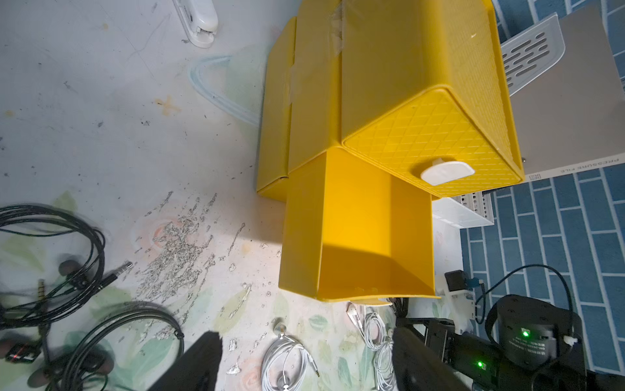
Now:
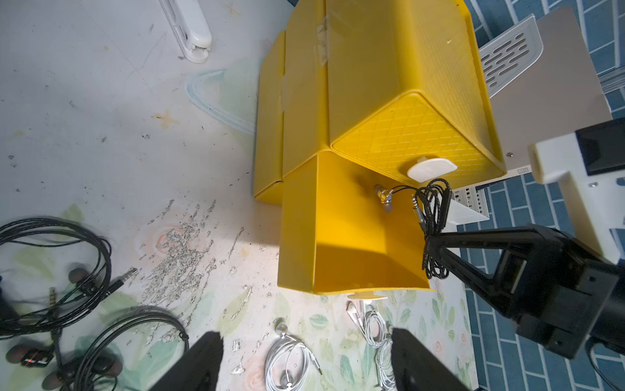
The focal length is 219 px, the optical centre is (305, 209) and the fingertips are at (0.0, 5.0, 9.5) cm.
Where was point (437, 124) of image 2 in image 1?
[460, 124]
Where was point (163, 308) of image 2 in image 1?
[159, 304]
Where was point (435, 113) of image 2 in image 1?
[460, 112]
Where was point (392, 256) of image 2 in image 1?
[397, 260]
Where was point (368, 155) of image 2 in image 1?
[380, 155]
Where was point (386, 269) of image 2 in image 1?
[391, 274]
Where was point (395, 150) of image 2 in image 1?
[410, 150]
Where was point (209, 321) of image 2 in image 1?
[205, 319]
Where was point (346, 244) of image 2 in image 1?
[352, 246]
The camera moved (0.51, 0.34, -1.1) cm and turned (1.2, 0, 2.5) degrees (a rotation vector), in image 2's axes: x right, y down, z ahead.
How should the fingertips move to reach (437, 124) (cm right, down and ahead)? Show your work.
Match in image 1: (460, 124)
Lens distortion: small
Without the rotation = (460, 124) rotated by (-1.2, 0, -2.5) degrees = (455, 123)
Shift in x = 455 − 437 = 18 px
Pixels from centre = 455 − 305 = 150 px
Depth = (focal length × move right − pixels from centre × move ahead) / shift = (219 × 0.51 − 150 × (-1.1)) / 18 = (111.69 − (-165)) / 18 = 276.69 / 18 = 15.4 cm
Right of the camera ≈ 9.3 cm
Down from the camera ≈ -5.6 cm
Offset = (right, down, depth) − fingertips = (9.3, -5.6, 15.4) − (0.0, 5.0, 9.5) = (9.3, -10.6, 5.9) cm
If I closed now, would that point be between the fingertips? no
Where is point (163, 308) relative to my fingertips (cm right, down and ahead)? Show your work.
Match in image 1: (159, 304)
Lens distortion: small
Without the rotation = (159, 304) rotated by (-1.2, 0, -2.5) degrees = (162, 316)
Shift in y = 316 − 308 = 8 px, too small to triangulate
Estimated depth ≈ 21.8 cm
Right of the camera ≈ -14.1 cm
Down from the camera ≈ 9.2 cm
Offset = (right, down, depth) − fingertips = (-14.1, 9.2, 21.8) − (0.0, 5.0, 9.5) = (-14.1, 4.2, 12.3) cm
If I closed now, would that point be between the fingertips? no
